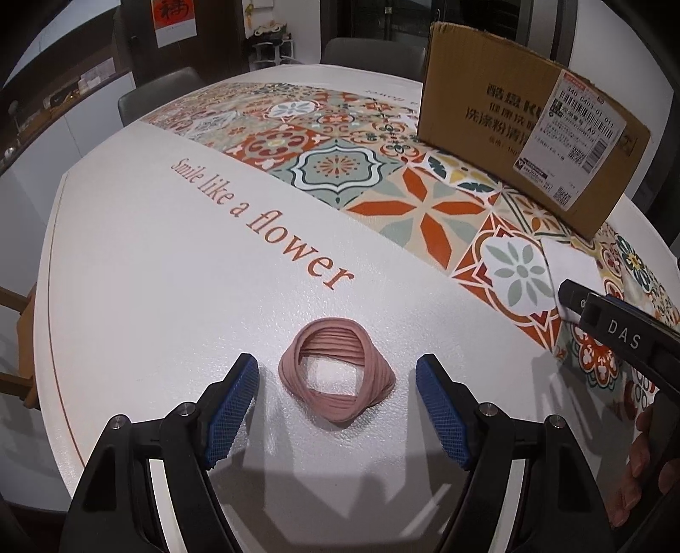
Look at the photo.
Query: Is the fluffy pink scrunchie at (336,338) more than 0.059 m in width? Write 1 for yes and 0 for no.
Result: 0
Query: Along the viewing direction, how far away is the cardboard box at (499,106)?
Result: ~0.163 m.
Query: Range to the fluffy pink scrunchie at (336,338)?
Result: ~0.123 m.
